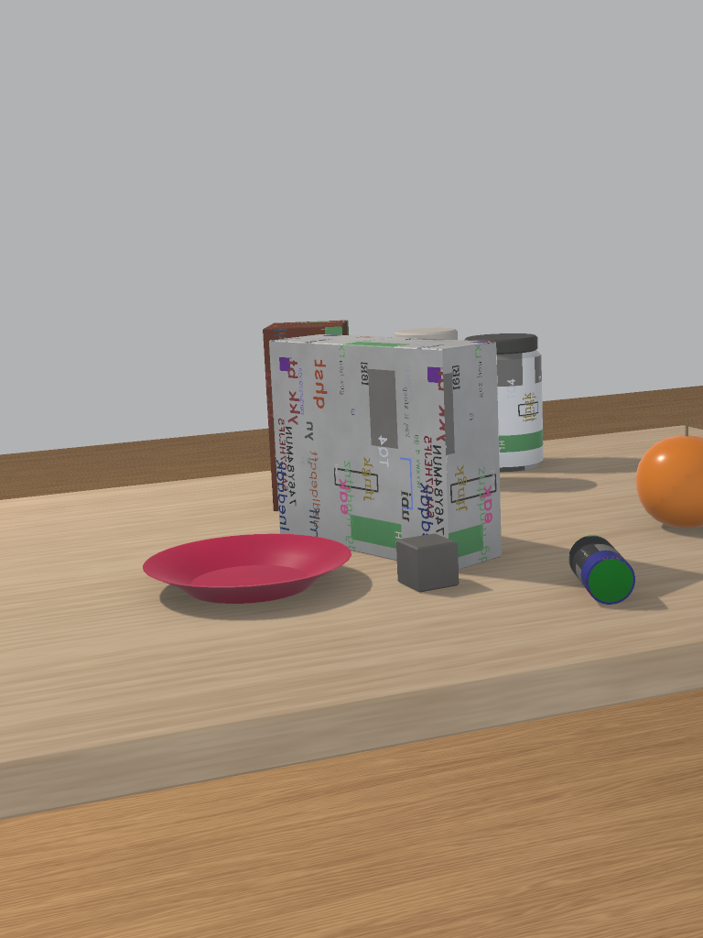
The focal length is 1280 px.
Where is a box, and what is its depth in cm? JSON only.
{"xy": [388, 441], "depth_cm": 97.8}
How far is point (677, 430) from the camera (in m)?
1.522
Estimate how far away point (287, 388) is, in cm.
105.7
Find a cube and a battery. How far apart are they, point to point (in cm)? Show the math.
Cube: at (427, 562), depth ≈ 90.3 cm
Battery: at (601, 570), depth ≈ 85.1 cm
Gap across the image ≈ 11.2 cm
Depth gap = 90.3 - 85.1 = 5.2 cm
Total distance = √(gap across the image² + depth gap²) = √(11.2² + 5.2²) = 12.3 cm
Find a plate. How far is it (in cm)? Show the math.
Location: (247, 566)
Opposite edges: (143, 568), (336, 568)
Size in pixels = 336 - 143 = 193 px
True size ≈ 14.0 cm
Distance from the camera = focal length · true size / size in pixels = 1280 · 14.0 / 193 = 92.8 cm
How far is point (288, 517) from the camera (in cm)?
108.4
